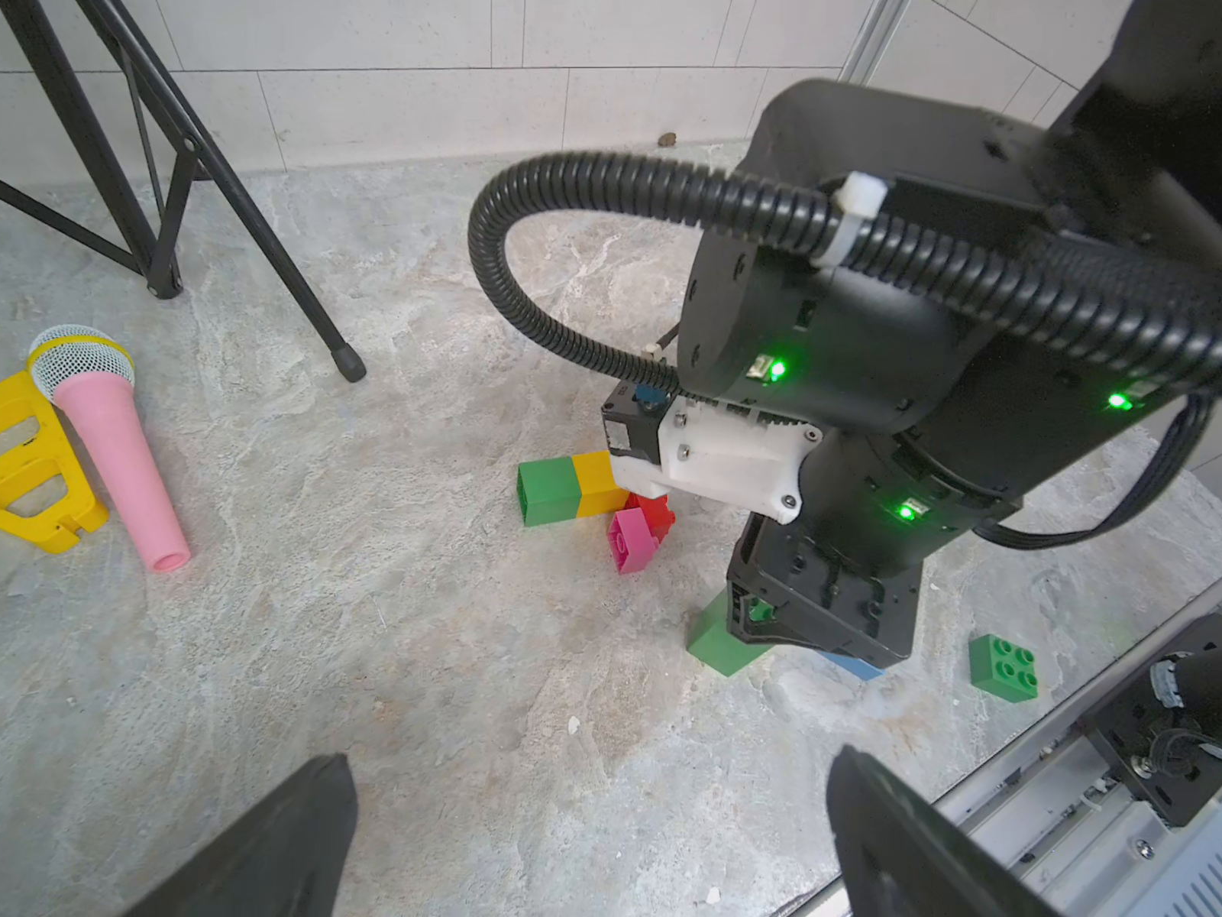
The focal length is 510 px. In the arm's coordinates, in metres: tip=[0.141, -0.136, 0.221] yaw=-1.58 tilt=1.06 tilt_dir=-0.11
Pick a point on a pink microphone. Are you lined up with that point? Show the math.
Pink microphone: at (81, 367)
Going straight down, the gripper lands at: (521, 818)
Error right in the image ≈ -0.293 m
Error up in the image ≈ 0.223 m
Image right, in the arm's axes = (cos(yaw), sin(yaw)) = (cos(-1.58), sin(-1.58)) = (-0.009, -1.000)
Image up, in the arm's axes = (-sin(yaw), cos(yaw)) = (1.000, -0.009)
Move = error right × image right + error up × image up = -0.293 × (-0.009, -1.000) + 0.223 × (1.000, -0.009) = (0.226, 0.291) m
Goal = tip + move = (0.141, -0.136) + (0.226, 0.291) = (0.367, 0.155) m
Length of the move = √(0.226² + 0.291²) = 0.368 m
Lined up (within 0.02 m)? 0.368 ≥ 0.02, so no
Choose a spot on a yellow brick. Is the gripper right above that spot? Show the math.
Yellow brick: at (606, 498)
Going straight down, the gripper lands at: (521, 818)
Error right in the image ≈ 0.043 m
Error up in the image ≈ 0.178 m
Image right, in the arm's axes = (cos(yaw), sin(yaw)) = (cos(-1.58), sin(-1.58)) = (-0.009, -1.000)
Image up, in the arm's axes = (-sin(yaw), cos(yaw)) = (1.000, -0.009)
Move = error right × image right + error up × image up = 0.043 × (-0.009, -1.000) + 0.178 × (1.000, -0.009) = (0.178, -0.045) m
Goal = tip + move = (0.141, -0.136) + (0.178, -0.045) = (0.319, -0.181) m
Length of the move = √(0.178² + (-0.045)²) = 0.184 m
Lined up (within 0.02 m)? 0.184 ≥ 0.02, so no
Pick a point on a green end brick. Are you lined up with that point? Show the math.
Green end brick: at (1003, 663)
Going straight down, the gripper lands at: (521, 818)
Error right in the image ≈ 0.310 m
Error up in the image ≈ 0.083 m
Image right, in the arm's axes = (cos(yaw), sin(yaw)) = (cos(-1.58), sin(-1.58)) = (-0.009, -1.000)
Image up, in the arm's axes = (-sin(yaw), cos(yaw)) = (1.000, -0.009)
Move = error right × image right + error up × image up = 0.310 × (-0.009, -1.000) + 0.083 × (1.000, -0.009) = (0.080, -0.311) m
Goal = tip + move = (0.141, -0.136) + (0.080, -0.311) = (0.221, -0.447) m
Length of the move = √(0.080² + (-0.311)²) = 0.321 m
Lined up (within 0.02 m)? 0.321 ≥ 0.02, so no
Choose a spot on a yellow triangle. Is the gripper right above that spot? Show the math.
Yellow triangle: at (14, 475)
Going straight down, the gripper lands at: (521, 818)
Error right in the image ≈ -0.317 m
Error up in the image ≈ 0.164 m
Image right, in the arm's axes = (cos(yaw), sin(yaw)) = (cos(-1.58), sin(-1.58)) = (-0.009, -1.000)
Image up, in the arm's axes = (-sin(yaw), cos(yaw)) = (1.000, -0.009)
Move = error right × image right + error up × image up = -0.317 × (-0.009, -1.000) + 0.164 × (1.000, -0.009) = (0.167, 0.316) m
Goal = tip + move = (0.141, -0.136) + (0.167, 0.316) = (0.308, 0.180) m
Length of the move = √(0.167² + 0.316²) = 0.357 m
Lined up (within 0.02 m)? 0.357 ≥ 0.02, so no
